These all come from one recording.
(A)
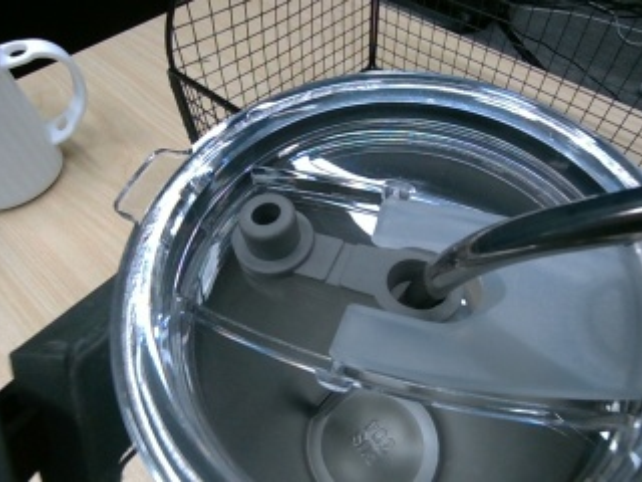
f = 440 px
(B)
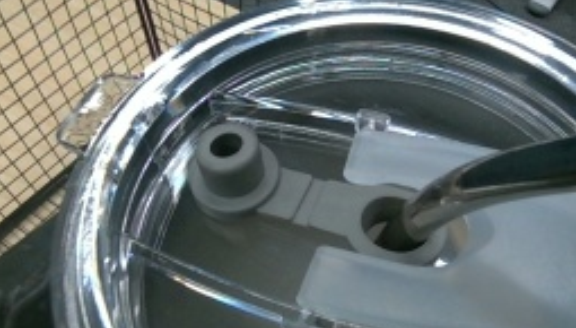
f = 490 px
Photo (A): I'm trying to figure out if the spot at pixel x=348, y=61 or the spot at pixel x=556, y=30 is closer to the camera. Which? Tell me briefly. The spot at pixel x=348, y=61.
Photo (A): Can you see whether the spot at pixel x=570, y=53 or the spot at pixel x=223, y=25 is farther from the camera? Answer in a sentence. I'd go with the spot at pixel x=570, y=53.
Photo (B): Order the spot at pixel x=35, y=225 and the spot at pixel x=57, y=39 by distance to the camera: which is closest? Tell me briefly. Going with the spot at pixel x=35, y=225.
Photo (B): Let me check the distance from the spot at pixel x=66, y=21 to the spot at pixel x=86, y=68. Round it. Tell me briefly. Approximately 7 cm.
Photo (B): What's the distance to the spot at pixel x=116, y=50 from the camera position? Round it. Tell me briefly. About 44 cm from the camera.
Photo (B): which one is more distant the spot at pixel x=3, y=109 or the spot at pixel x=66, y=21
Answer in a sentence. The spot at pixel x=66, y=21 is farther.
